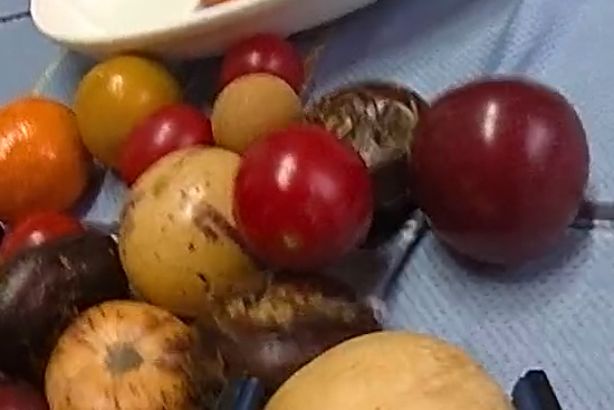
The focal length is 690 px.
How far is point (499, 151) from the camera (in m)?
0.139
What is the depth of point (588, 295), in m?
0.148
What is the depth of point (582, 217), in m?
0.161
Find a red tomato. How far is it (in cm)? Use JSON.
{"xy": [305, 203], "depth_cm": 14.1}
